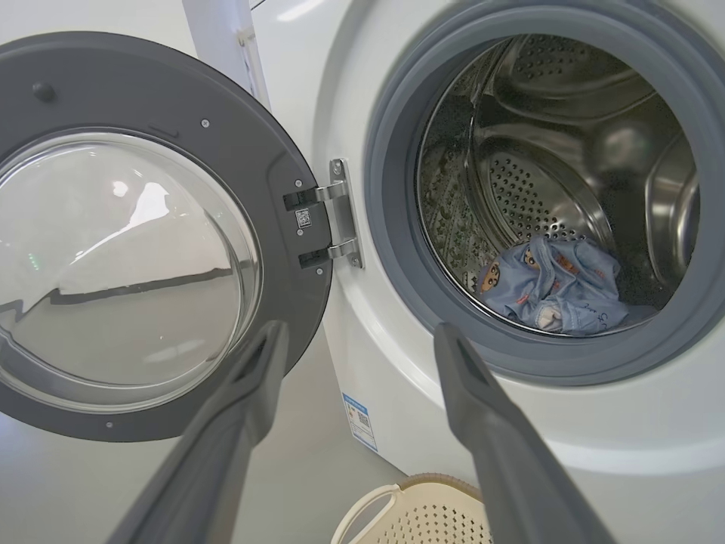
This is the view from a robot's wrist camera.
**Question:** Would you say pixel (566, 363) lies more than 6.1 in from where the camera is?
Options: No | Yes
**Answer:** Yes

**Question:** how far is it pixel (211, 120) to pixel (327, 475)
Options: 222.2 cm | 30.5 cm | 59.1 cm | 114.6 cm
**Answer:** 59.1 cm

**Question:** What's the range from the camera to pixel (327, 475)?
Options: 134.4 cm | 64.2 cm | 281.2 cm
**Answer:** 64.2 cm

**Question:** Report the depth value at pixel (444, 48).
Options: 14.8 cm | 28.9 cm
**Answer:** 28.9 cm

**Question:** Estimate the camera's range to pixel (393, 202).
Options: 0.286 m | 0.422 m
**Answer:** 0.422 m

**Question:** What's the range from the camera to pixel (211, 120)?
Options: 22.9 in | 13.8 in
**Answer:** 13.8 in

